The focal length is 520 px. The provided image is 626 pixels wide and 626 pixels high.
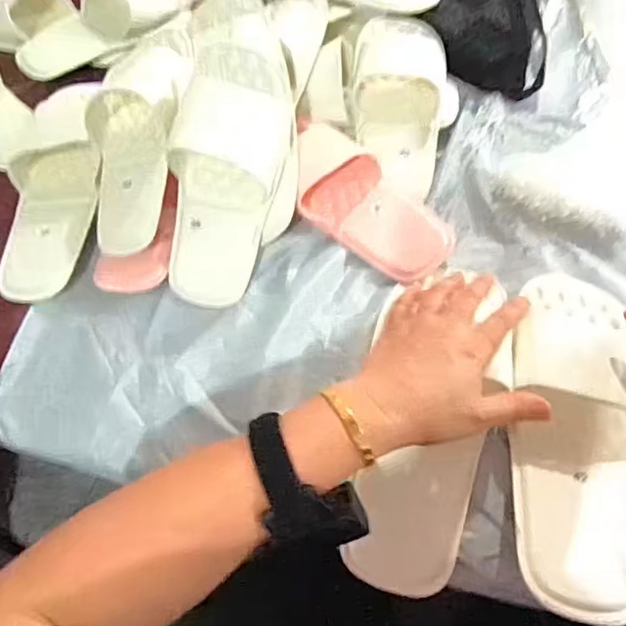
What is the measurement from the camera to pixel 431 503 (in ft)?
1.311

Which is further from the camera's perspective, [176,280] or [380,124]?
[380,124]

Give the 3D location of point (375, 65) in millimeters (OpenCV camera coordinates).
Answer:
(69, -275, 583)

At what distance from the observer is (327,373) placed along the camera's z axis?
0.458 metres

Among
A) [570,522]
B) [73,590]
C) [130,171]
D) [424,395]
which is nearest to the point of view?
[73,590]

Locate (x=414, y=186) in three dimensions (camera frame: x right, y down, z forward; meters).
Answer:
(0.104, -0.130, 0.536)

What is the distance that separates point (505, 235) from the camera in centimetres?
51.3

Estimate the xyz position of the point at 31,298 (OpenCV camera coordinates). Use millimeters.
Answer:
(-273, -14, 509)

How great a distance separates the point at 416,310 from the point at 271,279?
171mm

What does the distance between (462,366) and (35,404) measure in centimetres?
37.5

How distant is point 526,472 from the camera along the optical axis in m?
0.402

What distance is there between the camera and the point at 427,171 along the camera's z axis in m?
0.543

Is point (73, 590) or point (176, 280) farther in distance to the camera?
point (176, 280)

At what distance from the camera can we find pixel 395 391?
324mm

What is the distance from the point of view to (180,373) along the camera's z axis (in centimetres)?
47.3

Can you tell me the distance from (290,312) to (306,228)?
9.1cm

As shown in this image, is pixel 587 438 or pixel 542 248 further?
pixel 542 248

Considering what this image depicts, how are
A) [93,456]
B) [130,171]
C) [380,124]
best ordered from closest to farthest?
1. [93,456]
2. [130,171]
3. [380,124]

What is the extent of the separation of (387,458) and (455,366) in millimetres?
117

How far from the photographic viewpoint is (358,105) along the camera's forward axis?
1.872ft

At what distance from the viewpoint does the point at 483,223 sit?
52.1 cm

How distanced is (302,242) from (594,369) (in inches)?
10.97

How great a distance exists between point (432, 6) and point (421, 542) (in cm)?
57.1
